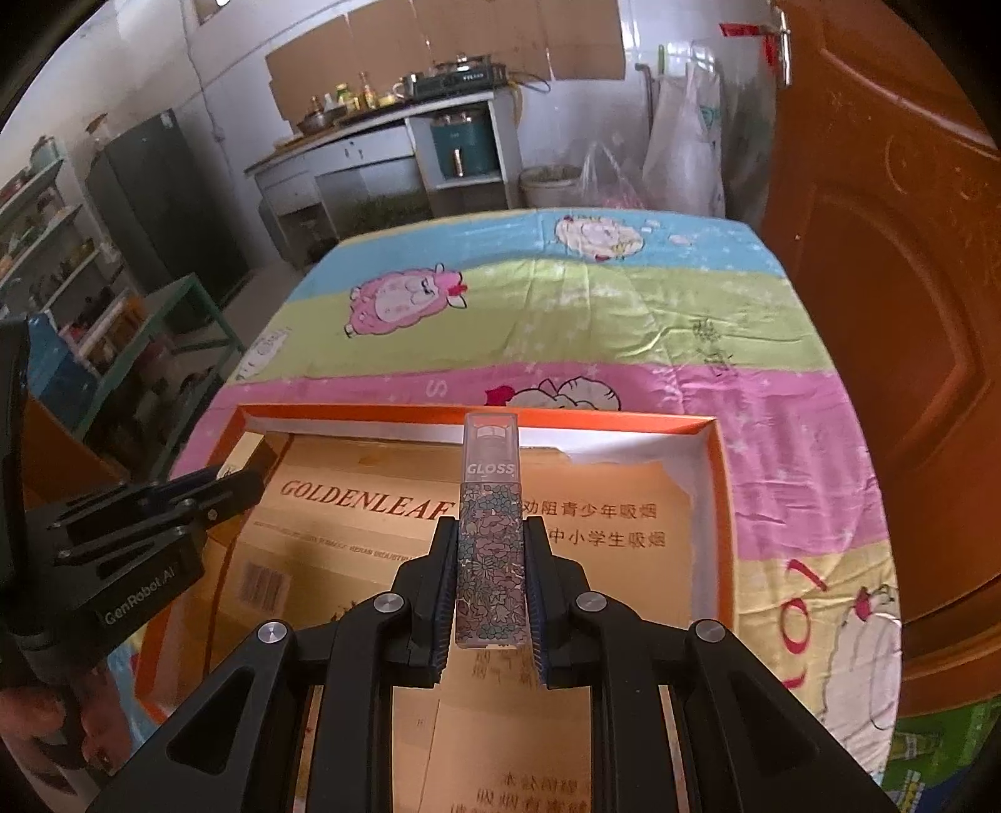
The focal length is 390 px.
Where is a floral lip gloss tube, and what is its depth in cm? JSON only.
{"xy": [492, 546], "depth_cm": 10.7}
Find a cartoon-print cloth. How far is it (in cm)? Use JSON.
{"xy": [592, 309], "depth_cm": 27.2}
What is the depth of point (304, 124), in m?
1.15
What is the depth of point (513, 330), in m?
0.27
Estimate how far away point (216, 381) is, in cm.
133.5
